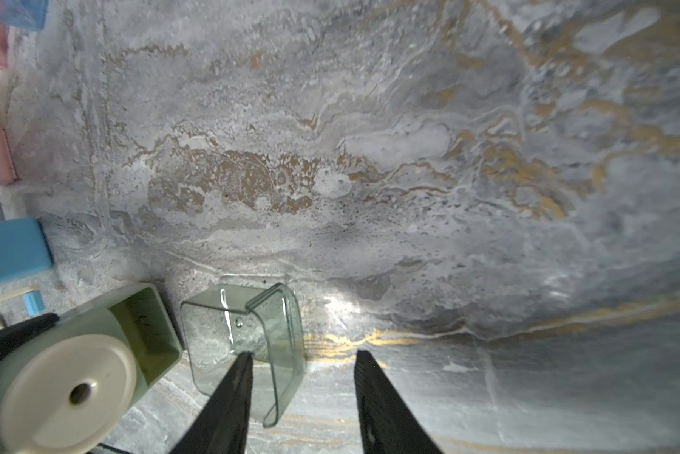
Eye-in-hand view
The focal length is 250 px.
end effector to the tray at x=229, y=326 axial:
5 cm
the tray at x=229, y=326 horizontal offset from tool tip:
left by 5 cm
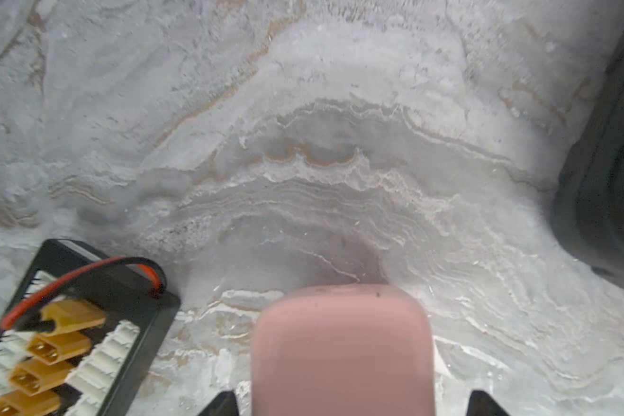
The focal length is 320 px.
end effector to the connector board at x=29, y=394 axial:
3 cm
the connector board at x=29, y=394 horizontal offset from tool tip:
left by 15 cm
